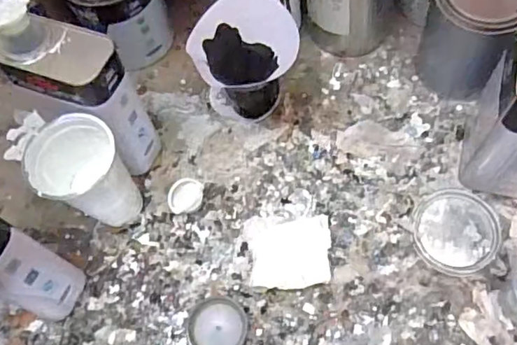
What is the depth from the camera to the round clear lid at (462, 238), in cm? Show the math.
Edge pixels: (412, 232), (501, 232)
Actual span across the line of sight ≈ 9.8 cm
Apparent span = 501 - 412 = 89 px
Focal length ≈ 530 px
Depth = focal length × actual span / apparent span = 530 × 9.8 / 89 = 58.4 cm
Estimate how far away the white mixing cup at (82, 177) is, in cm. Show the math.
Edge pixels: (65, 114), (118, 227)
Actual span across the line of sight ≈ 13.1 cm
Apparent span = √((118 - 65)² + (227 - 114)²) = 125 px
Depth = focal length × actual span / apparent span = 530 × 13.1 / 125 = 55.5 cm
